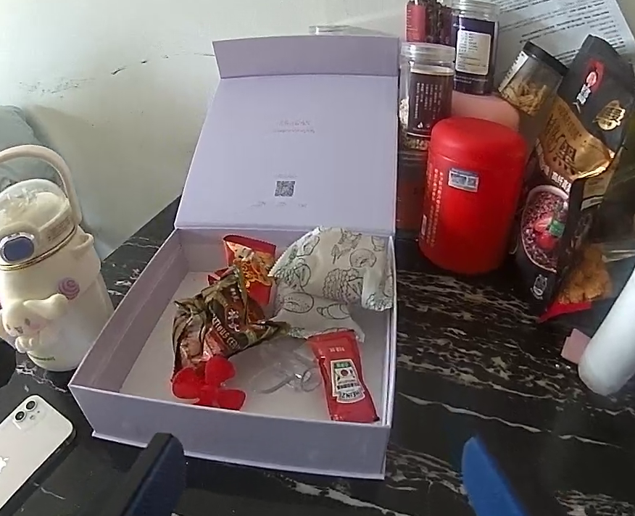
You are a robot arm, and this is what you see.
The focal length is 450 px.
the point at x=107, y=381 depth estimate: 31.5 cm
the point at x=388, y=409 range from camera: 25.4 cm
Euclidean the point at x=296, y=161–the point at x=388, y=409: 29.6 cm
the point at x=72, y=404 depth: 32.5 cm
